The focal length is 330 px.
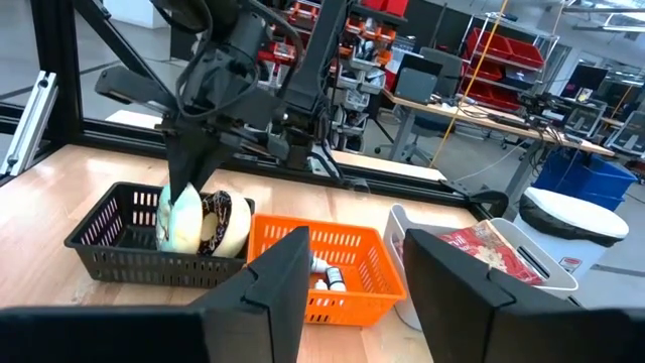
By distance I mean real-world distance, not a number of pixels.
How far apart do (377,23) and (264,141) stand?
5.950 feet

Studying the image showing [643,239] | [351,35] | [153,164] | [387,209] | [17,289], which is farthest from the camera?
[643,239]

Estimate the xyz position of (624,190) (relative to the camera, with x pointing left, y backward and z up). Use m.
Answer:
(-2.336, -2.502, -0.055)

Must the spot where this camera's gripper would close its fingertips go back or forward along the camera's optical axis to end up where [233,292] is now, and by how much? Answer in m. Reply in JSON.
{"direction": "back", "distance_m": 0.047}

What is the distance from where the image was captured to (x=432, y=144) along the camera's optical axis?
11.599ft

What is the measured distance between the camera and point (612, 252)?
8.543 feet

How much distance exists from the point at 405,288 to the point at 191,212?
0.23 m

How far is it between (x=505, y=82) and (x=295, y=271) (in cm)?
475.2

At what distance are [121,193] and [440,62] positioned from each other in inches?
89.63

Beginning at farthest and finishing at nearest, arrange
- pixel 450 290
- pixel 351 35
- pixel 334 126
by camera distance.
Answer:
pixel 334 126 → pixel 351 35 → pixel 450 290

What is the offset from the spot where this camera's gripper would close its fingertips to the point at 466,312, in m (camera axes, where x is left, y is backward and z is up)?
(-0.019, 0.042, -0.008)

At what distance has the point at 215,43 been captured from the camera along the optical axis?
0.30 m

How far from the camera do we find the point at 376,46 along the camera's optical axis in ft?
6.39

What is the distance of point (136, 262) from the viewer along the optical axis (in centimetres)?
28.9

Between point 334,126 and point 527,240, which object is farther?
point 334,126

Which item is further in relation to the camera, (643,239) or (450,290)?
(643,239)

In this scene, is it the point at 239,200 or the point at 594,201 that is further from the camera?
the point at 594,201

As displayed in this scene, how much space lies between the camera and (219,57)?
0.29 metres

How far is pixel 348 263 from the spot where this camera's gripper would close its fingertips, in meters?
0.31

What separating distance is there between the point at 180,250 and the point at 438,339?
0.28 metres

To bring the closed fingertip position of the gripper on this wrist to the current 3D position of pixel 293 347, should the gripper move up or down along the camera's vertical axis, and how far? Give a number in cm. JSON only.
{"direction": "down", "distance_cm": 2.2}

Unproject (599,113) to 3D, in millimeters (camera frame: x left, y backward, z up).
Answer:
(-3866, -4518, 978)

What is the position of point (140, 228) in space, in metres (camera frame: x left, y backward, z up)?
(0.210, -0.369, -0.052)

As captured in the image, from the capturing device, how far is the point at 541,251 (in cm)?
40.8

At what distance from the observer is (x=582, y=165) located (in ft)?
7.97

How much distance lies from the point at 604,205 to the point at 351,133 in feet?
7.00

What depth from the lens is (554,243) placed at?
1443mm
